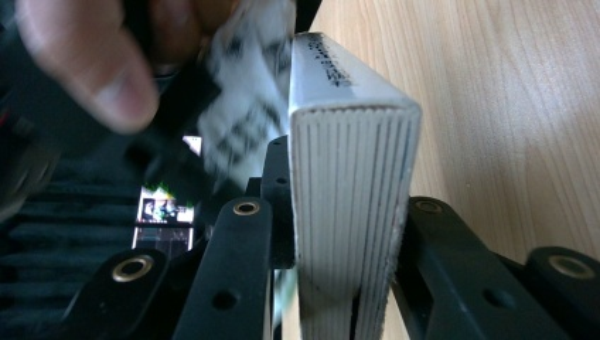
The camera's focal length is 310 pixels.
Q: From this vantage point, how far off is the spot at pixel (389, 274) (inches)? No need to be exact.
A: about 3 in
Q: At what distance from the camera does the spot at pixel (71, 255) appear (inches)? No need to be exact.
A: about 72 in
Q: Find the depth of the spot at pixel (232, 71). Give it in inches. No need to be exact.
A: about 5 in
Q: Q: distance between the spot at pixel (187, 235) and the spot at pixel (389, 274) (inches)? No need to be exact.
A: about 76 in
